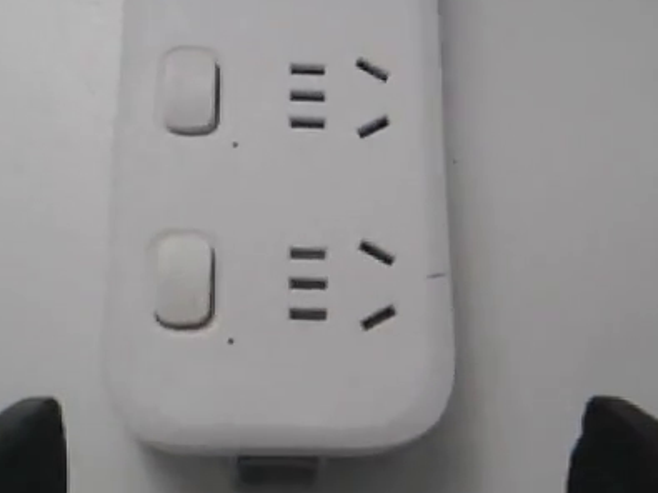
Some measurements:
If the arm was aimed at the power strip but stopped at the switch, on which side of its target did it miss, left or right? left
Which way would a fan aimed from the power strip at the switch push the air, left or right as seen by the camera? left
